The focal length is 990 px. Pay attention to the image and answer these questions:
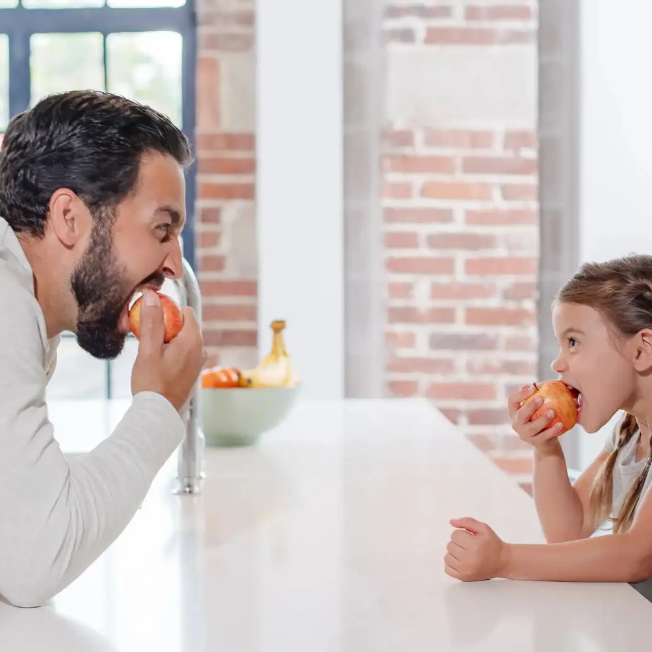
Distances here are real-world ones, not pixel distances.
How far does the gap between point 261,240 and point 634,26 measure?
4.50 feet

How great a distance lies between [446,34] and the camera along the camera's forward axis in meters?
3.18

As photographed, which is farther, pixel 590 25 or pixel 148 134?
pixel 590 25

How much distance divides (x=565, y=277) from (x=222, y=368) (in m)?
1.79

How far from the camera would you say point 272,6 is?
3089 mm

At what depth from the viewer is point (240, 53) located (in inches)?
141

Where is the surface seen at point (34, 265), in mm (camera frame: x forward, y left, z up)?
(1096, 322, 67)

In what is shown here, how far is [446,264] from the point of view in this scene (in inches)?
127

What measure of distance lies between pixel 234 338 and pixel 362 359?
0.58 m

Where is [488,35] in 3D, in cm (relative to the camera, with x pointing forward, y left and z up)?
(318, -53, 94)

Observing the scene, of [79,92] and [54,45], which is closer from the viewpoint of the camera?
[79,92]

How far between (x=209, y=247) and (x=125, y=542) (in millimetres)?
2557

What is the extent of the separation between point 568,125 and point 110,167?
2.45 meters

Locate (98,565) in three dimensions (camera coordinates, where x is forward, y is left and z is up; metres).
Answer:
(1.04, 0.24, -0.25)

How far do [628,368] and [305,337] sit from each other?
184 centimetres

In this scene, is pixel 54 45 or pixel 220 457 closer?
pixel 220 457

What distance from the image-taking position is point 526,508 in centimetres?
126

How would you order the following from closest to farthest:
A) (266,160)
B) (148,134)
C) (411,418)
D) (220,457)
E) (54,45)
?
1. (148,134)
2. (220,457)
3. (411,418)
4. (266,160)
5. (54,45)

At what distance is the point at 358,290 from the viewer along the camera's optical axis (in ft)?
10.6

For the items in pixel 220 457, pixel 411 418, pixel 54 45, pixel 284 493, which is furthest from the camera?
pixel 54 45

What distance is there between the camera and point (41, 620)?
86 centimetres

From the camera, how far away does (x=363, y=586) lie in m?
0.94

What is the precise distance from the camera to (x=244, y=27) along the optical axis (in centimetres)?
359
